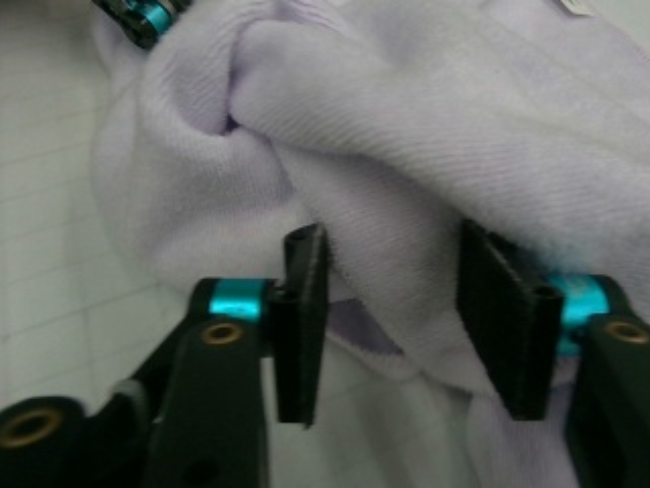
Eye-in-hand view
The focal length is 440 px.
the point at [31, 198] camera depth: 17.9 cm
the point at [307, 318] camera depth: 7.6 cm
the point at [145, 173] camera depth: 12.3 cm
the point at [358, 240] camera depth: 10.9 cm
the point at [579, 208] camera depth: 8.4 cm
